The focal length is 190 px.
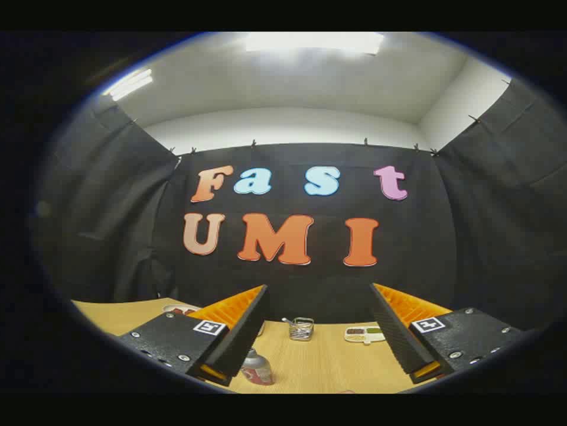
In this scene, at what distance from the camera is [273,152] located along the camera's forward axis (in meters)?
1.290

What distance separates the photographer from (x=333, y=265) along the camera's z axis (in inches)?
37.70

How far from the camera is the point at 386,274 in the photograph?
34.97 inches

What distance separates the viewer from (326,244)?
1.003 m

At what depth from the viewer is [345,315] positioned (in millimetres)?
848

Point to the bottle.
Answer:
(256, 368)

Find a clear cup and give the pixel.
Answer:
(301, 329)

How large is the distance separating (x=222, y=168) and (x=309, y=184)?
65.1cm

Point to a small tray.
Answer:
(365,334)

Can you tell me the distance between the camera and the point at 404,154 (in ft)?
3.758

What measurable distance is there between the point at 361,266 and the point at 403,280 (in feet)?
0.890

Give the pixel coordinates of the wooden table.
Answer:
(319,364)

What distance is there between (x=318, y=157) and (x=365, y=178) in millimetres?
348

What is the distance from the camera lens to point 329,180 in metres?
1.142

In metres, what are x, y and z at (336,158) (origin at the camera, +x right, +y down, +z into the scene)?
(0.340, -0.417, 1.192)

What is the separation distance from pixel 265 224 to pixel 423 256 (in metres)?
0.956

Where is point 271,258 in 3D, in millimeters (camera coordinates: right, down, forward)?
(-71, 283, 1027)

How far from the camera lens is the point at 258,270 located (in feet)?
3.329
